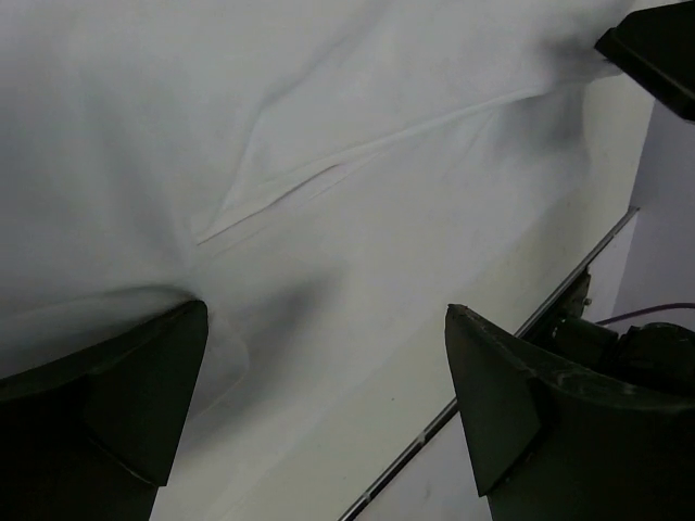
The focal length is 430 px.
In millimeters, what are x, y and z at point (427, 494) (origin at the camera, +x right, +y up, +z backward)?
(83, -216, -397)

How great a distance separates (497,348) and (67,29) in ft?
0.440

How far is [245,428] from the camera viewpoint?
202 mm

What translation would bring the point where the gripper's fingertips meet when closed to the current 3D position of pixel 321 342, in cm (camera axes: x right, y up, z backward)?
(-0.4, -2.3, -7.1)

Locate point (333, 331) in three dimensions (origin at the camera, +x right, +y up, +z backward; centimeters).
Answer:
(-0.3, -3.5, -22.5)

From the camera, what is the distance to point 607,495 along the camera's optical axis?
0.206 feet

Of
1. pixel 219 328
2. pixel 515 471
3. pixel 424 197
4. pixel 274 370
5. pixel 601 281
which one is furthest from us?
pixel 601 281

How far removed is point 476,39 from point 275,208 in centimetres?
15.1

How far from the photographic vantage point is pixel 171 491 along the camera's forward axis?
182 mm

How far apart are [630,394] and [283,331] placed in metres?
0.148

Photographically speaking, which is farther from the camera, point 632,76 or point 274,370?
point 632,76

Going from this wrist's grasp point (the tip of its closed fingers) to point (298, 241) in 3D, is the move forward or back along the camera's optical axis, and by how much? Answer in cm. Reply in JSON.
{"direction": "forward", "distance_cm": 3.8}

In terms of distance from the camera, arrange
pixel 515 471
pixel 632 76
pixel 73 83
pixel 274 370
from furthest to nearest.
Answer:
pixel 632 76 → pixel 274 370 → pixel 73 83 → pixel 515 471

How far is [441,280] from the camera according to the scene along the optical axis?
28.7cm

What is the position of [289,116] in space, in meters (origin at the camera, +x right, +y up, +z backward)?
(-0.019, 0.057, -0.163)

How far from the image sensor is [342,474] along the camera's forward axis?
280mm

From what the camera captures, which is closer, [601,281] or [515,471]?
[515,471]

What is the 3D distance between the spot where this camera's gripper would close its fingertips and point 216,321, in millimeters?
49

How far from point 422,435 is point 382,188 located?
9.03 inches

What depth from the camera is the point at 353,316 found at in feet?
0.763

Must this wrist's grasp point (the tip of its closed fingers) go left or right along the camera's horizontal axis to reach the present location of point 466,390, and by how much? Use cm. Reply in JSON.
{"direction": "right", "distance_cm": 4.3}

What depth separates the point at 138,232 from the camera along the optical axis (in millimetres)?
138

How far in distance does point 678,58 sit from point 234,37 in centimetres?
21.3

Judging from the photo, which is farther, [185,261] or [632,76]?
[632,76]

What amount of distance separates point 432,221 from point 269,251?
4.61 inches

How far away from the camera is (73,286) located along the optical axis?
0.423 feet

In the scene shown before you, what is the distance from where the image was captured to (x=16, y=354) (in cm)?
12.4
